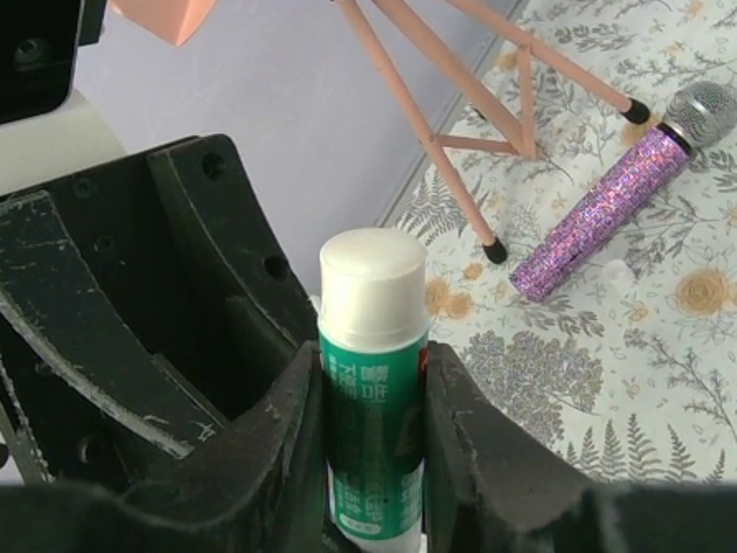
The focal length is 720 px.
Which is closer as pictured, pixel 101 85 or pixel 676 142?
pixel 676 142

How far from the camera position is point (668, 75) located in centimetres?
66.6

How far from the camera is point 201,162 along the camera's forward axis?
0.636 ft

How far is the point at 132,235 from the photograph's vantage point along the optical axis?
18.4cm

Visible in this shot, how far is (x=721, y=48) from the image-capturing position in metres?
0.638

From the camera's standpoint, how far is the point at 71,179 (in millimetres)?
176

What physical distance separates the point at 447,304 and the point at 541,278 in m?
0.128

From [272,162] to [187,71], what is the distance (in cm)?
14.4

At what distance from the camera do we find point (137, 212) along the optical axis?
0.610ft

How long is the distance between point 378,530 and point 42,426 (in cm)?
8.3

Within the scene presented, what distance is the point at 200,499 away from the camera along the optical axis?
0.072 meters

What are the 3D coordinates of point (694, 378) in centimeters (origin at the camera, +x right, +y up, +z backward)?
(24.6, -7.7, -53.3)

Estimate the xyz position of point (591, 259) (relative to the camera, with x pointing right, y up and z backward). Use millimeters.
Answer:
(201, 15, -639)

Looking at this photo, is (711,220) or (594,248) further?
(594,248)

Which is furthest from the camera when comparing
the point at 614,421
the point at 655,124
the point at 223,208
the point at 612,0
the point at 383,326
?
the point at 612,0

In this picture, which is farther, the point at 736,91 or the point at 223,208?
the point at 736,91

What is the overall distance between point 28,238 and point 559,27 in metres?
0.753

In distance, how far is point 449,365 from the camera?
126 millimetres

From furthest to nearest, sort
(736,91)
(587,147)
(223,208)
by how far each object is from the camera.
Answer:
1. (587,147)
2. (736,91)
3. (223,208)

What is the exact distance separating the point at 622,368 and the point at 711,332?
0.244ft

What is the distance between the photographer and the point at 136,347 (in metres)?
0.159

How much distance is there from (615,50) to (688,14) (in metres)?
0.075

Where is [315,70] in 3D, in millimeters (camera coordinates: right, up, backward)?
(-61, 240, -829)
